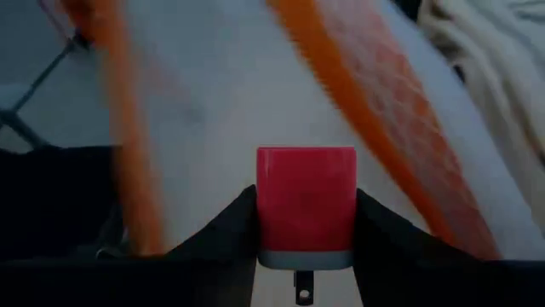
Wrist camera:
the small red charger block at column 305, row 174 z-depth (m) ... 0.088
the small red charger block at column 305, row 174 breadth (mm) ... 31
